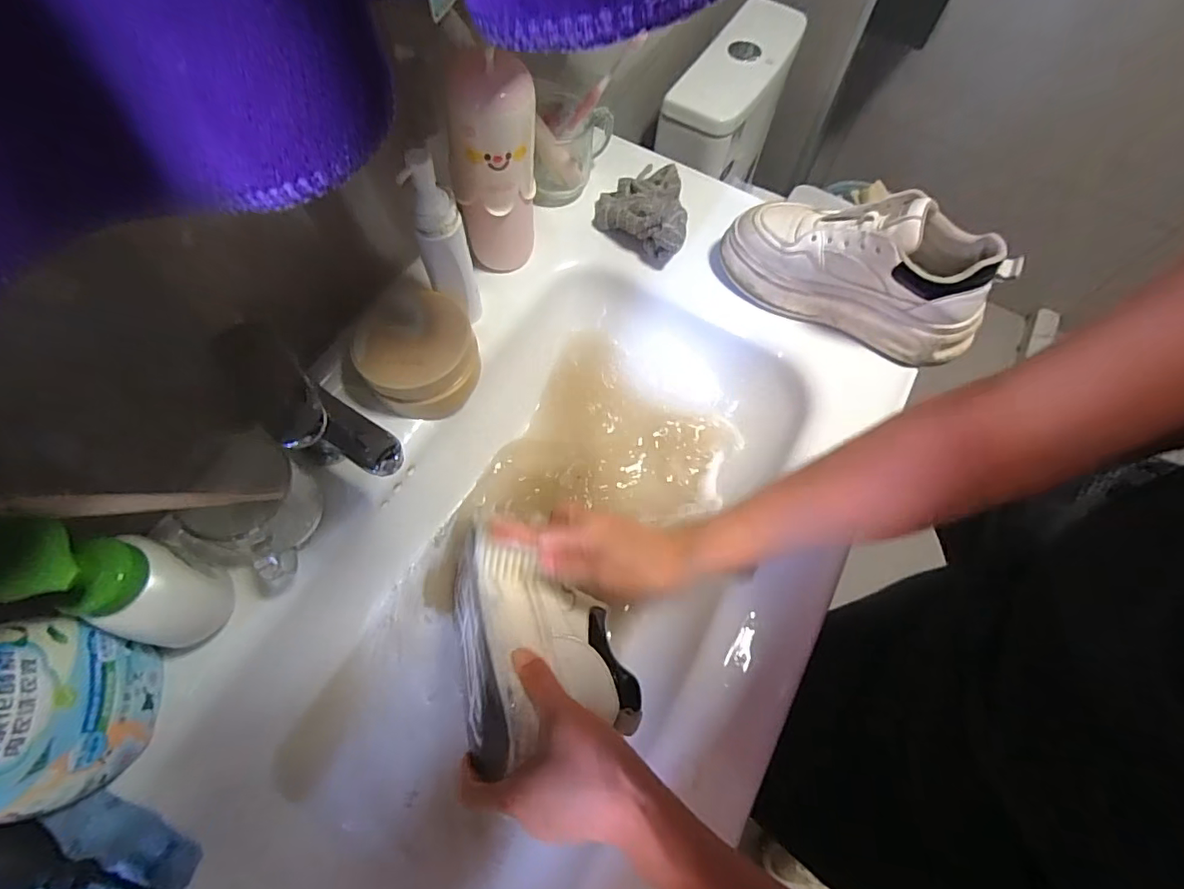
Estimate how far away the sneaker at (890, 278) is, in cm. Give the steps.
Edge pixels: (730, 223), (981, 326)
True size across the view ≈ 26.5 cm
Apparent size = √((981 − 730)² + (326 − 223)²) = 271 px
Focal length ≈ 530 px
Depth = focal length × true size ÷ apparent size = 530 × 26.5 ÷ 271 = 51.8 cm
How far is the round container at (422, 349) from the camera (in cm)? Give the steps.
Edge pixels: (413, 279), (413, 419)
True size across the view ≈ 13.3 cm
Apparent size = 419 − 279 = 140 px
Depth = focal length × true size ÷ apparent size = 530 × 13.3 ÷ 140 = 50.4 cm
